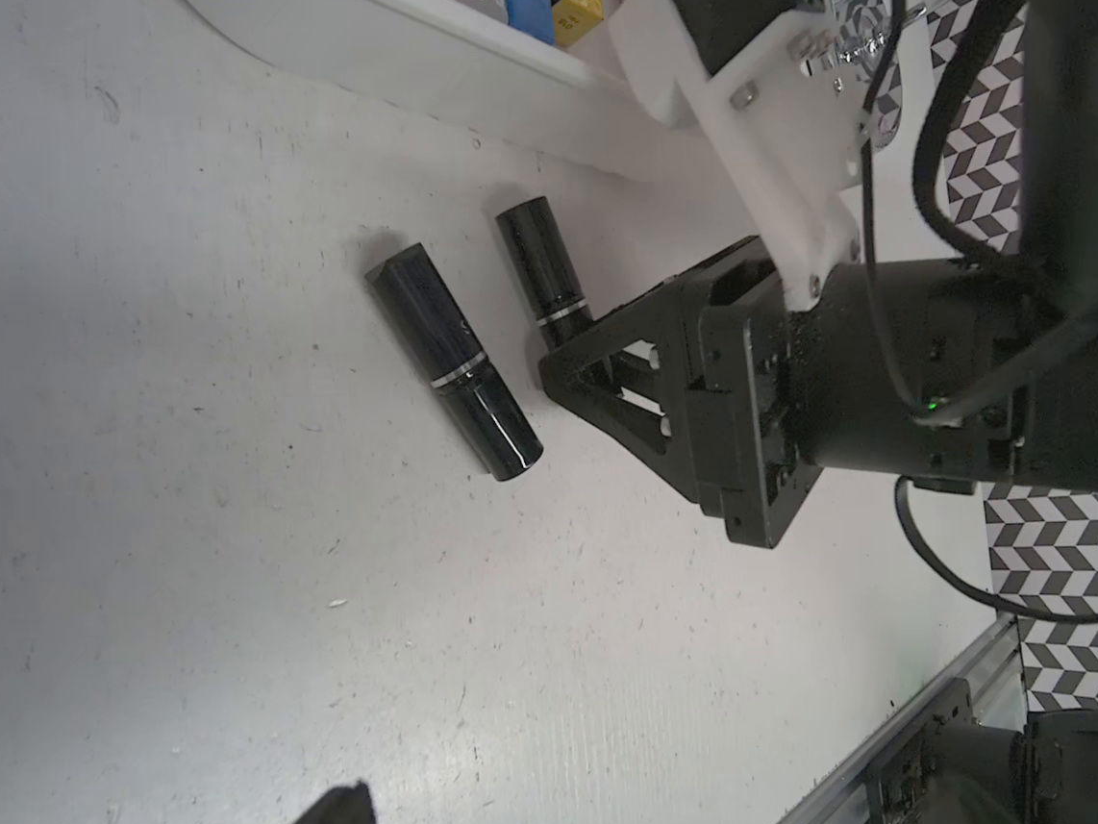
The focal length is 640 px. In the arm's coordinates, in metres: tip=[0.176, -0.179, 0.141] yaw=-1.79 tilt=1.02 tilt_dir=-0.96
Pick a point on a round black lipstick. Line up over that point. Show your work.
Round black lipstick: at (542, 266)
Where the gripper would land: (277, 696)
Gap right in the image ≈ 0.072 m
Gap up in the image ≈ 0.139 m
Image right, in the arm's axes = (cos(yaw), sin(yaw)) = (cos(-1.79), sin(-1.79)) = (-0.217, -0.976)
Image up, in the arm's axes = (-sin(yaw), cos(yaw)) = (0.976, -0.217)
Move = gap right * image right + gap up * image up = 0.072 * (-0.217, -0.976) + 0.139 * (0.976, -0.217) = (0.120, -0.100) m
Goal = tip + move = (0.176, -0.179) + (0.120, -0.100) = (0.296, -0.279) m
Length of the move = sqrt(0.120^2 + (-0.100)^2) = 0.156 m
Already lined up (within 0.02 m)? 0.156 >= 0.02, so no
